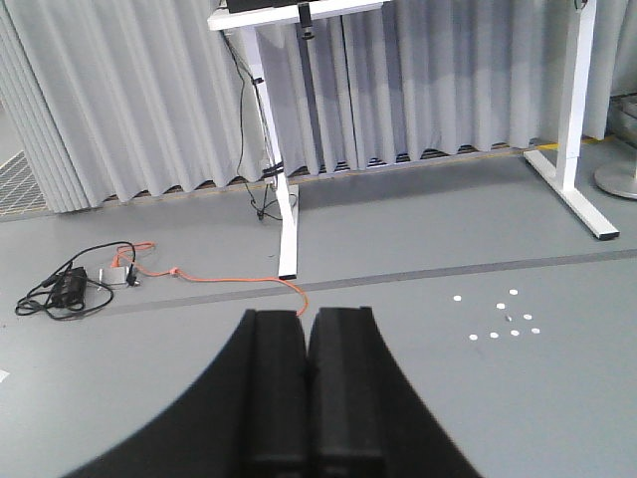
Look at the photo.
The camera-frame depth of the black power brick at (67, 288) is 1.74 meters.
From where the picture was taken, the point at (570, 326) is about 1.29 meters away.
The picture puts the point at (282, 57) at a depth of 2.04 meters.
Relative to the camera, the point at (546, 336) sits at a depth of 1.28 meters.
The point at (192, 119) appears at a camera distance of 2.18 meters.
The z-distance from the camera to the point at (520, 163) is 2.11 meters.
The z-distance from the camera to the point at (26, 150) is 2.20 meters.
